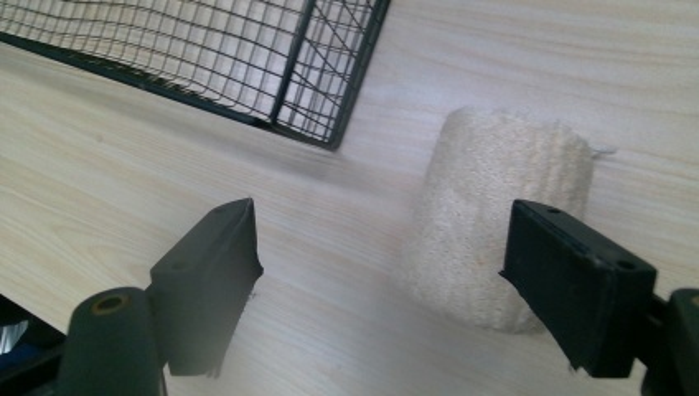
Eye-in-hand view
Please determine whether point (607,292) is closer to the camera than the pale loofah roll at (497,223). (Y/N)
Y

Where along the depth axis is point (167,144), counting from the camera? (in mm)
approximately 242 millimeters

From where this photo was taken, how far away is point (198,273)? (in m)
approximately 0.07 meters

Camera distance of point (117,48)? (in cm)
approximately 26 centimeters

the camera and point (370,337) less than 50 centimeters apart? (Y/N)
Y

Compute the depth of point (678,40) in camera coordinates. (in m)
approximately 0.16 meters

